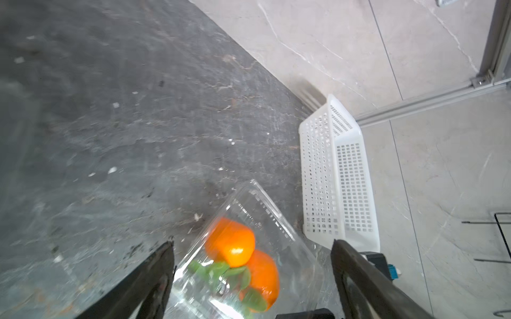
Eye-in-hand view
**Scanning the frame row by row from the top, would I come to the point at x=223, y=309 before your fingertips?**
No.

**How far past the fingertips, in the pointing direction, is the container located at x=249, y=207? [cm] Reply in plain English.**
Only counting the approach direction, the container located at x=249, y=207 is forward of the fingertip plane by 17.6 cm.

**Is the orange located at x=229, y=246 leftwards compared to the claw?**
yes

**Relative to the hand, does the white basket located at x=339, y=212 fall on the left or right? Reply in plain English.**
Relative to the end effector, the white basket located at x=339, y=212 falls on the right.

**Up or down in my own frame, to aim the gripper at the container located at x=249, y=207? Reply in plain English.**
In the gripper's frame, the vertical direction toward the container located at x=249, y=207 is down.

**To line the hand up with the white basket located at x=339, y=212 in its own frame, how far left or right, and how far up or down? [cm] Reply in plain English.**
The sideways and vertical offset from the gripper's axis to the white basket located at x=339, y=212 is 15.9 cm to the right and 15.5 cm down.

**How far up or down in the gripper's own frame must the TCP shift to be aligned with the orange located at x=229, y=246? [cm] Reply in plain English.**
The up/down offset of the orange located at x=229, y=246 from the tool axis, in the gripper's own frame, is 10.0 cm down.

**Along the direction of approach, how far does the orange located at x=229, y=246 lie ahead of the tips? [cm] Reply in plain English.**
The axial distance from the jaws to the orange located at x=229, y=246 is 7.9 cm.

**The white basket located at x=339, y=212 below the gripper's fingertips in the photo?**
No.

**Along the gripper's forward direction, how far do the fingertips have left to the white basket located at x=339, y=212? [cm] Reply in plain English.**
Along the gripper's pointing direction, the white basket located at x=339, y=212 lies ahead of the fingertips by 18.8 cm.

